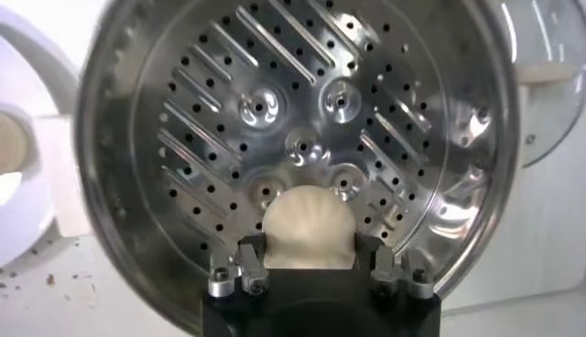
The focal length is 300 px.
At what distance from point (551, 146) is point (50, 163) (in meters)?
0.637

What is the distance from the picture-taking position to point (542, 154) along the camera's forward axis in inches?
18.79

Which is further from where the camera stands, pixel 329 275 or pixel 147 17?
pixel 147 17

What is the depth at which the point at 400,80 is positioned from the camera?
0.875 feet

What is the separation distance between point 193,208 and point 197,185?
0.069 ft

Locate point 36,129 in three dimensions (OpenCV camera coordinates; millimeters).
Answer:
(-161, -25, 184)

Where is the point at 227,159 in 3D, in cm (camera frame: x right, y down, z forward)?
(-5.9, -0.9, 25.6)

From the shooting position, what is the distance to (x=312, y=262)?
0.226m

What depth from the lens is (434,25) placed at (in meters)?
0.241

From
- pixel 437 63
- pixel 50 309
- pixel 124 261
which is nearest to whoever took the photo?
pixel 124 261

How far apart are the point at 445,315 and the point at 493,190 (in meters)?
0.364

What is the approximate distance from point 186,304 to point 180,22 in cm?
20.0

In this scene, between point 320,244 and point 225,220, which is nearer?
point 320,244

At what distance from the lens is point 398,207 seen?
28.2 centimetres

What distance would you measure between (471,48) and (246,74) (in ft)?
0.575

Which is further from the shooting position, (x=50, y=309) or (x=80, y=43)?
(x=50, y=309)

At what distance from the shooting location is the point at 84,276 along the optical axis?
1.280ft

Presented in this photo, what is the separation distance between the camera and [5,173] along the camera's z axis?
347 millimetres

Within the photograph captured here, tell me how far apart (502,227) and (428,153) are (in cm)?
32.1

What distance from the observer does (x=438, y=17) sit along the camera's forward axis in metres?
0.235

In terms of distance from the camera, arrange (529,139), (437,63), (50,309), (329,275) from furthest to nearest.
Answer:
1. (529,139)
2. (50,309)
3. (437,63)
4. (329,275)

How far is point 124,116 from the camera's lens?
210 mm

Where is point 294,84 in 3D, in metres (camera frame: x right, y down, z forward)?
(-0.002, -0.073, 0.257)
